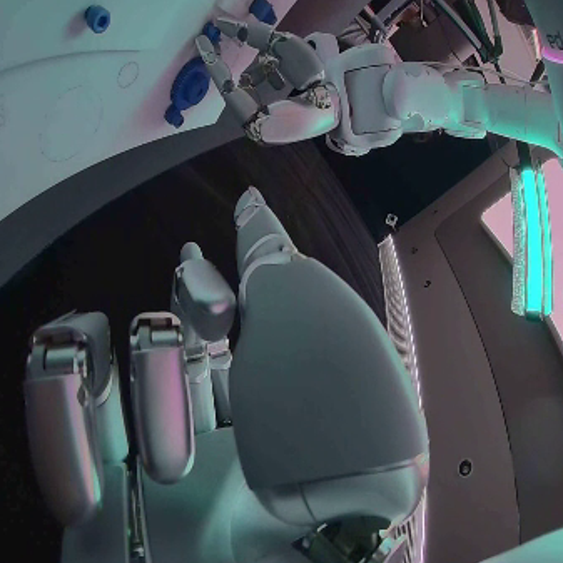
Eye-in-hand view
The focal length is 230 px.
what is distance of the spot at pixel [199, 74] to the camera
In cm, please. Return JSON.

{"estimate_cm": 21.6}

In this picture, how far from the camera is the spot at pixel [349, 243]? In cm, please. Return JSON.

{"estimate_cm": 212.3}

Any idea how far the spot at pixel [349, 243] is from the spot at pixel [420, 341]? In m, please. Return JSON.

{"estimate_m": 1.032}

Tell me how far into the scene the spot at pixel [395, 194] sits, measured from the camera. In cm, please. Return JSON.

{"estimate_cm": 289.8}

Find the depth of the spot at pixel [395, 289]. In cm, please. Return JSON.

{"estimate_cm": 255.8}

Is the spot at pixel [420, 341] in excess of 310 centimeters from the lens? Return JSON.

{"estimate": false}

